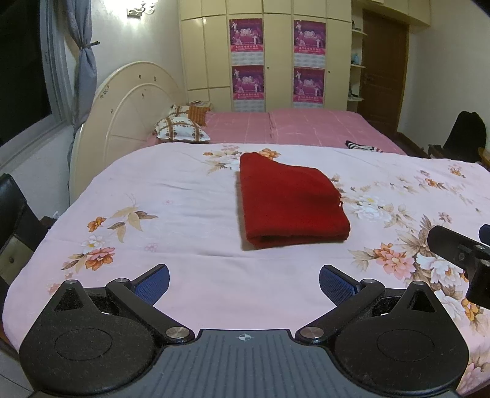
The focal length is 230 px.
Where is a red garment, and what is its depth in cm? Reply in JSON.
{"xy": [288, 199], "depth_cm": 47.4}
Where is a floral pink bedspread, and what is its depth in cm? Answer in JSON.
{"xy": [171, 208], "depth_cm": 51.9}
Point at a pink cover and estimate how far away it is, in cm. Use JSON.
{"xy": [300, 129], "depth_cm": 157.3}
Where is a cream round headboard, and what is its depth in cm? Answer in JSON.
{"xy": [122, 113], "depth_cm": 124.4}
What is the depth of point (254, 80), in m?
2.418
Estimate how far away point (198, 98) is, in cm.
257.7
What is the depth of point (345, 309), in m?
0.072
